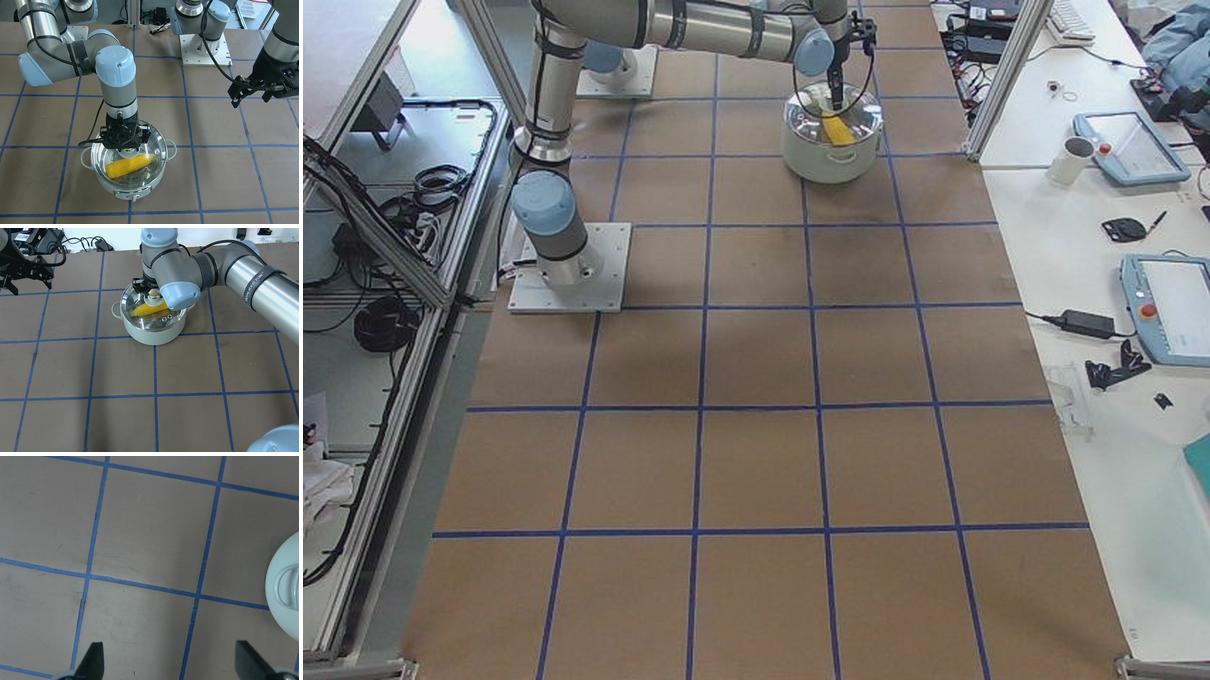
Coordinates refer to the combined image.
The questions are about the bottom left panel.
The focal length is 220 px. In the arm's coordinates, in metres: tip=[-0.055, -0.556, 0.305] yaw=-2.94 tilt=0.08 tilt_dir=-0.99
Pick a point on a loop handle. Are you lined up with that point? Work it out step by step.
Loop handle: at (286, 589)
Going straight down, the gripper lands at: (160, 590)
Gap right in the image ~ 0.198 m
Gap up in the image ~ 0.016 m
Image right, in the arm's axes = (cos(yaw), sin(yaw)) = (cos(-2.94), sin(-2.94)) = (-0.980, -0.200)
Image up, in the arm's axes = (-sin(yaw), cos(yaw)) = (0.200, -0.980)
Move = gap right * image right + gap up * image up = 0.198 * (-0.980, -0.200) + 0.016 * (0.200, -0.980) = (-0.191, -0.055) m
Target = tip + move = (-0.055, -0.556) + (-0.191, -0.055) = (-0.246, -0.611) m
Distance to move = sqrt((-0.191)**2 + (-0.055)**2) = 0.199 m
Lined up (within 0.02 m)? 0.199 >= 0.02, so no
